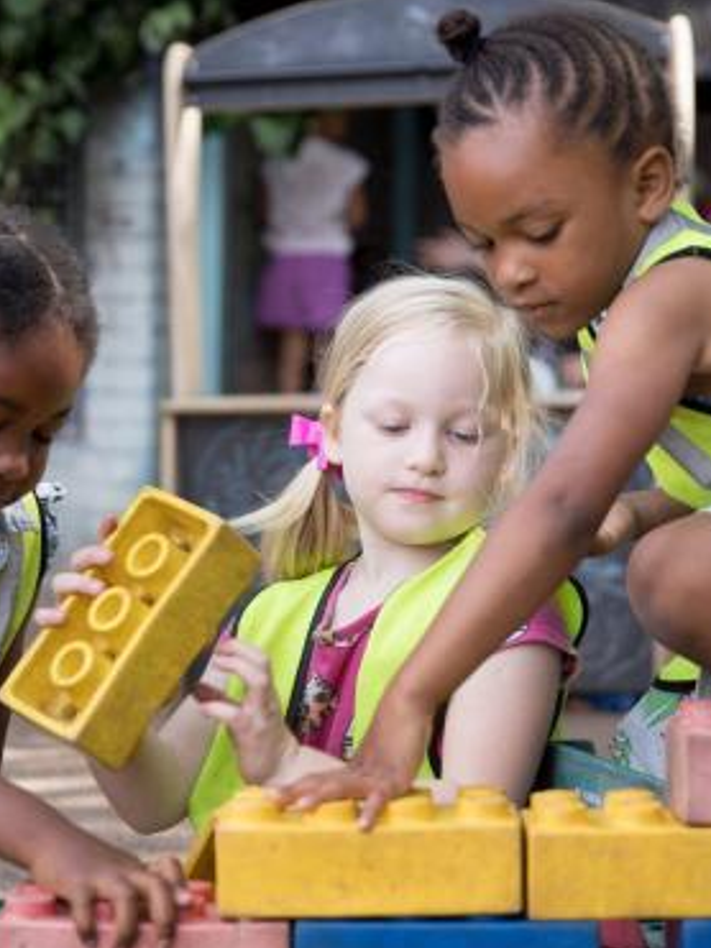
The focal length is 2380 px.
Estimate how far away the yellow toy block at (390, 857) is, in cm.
227.9
